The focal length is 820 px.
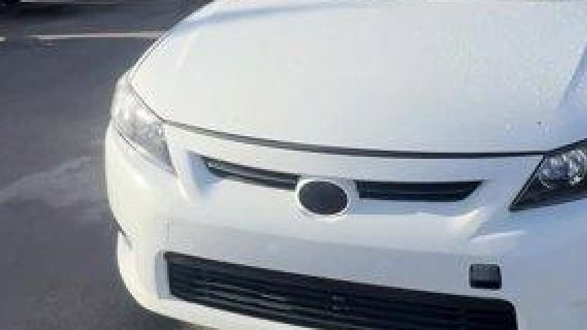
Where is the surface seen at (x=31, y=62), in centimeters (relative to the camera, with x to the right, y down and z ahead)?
(-240, -96, 770)

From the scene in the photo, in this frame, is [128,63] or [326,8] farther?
[128,63]

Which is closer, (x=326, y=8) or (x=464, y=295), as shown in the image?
(x=464, y=295)

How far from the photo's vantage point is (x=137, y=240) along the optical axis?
8.41 ft

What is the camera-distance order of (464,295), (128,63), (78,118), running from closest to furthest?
(464,295) → (78,118) → (128,63)

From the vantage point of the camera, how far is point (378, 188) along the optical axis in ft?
7.23

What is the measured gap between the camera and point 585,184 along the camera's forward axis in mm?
2175

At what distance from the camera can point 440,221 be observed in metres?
2.14

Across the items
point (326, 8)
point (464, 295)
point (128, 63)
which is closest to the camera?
point (464, 295)

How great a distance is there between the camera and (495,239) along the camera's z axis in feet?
6.87

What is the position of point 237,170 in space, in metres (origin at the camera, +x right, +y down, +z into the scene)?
(-0.16, 0.01, 2.37)

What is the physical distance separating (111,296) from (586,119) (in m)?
1.99

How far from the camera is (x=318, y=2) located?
129 inches

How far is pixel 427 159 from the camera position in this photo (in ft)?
7.05

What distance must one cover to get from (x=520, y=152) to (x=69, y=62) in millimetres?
6139

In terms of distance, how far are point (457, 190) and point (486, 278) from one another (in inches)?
9.3

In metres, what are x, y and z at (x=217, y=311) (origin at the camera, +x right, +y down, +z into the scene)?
(-0.22, 0.43, 2.48)

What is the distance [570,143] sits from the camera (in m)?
2.16

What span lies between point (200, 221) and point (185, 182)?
0.13 meters

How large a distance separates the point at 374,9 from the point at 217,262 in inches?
48.6

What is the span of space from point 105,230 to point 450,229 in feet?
7.37

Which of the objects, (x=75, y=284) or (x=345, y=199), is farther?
(x=75, y=284)

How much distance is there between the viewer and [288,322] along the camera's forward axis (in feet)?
7.83
